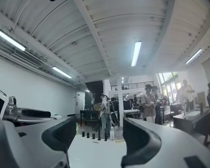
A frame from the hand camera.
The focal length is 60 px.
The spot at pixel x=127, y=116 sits 10 ft from the camera.
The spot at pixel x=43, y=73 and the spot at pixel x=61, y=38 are 6 ft apart.
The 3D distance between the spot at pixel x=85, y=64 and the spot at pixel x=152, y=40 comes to 9 ft.
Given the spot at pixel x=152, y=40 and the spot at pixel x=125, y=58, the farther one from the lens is the spot at pixel x=125, y=58.
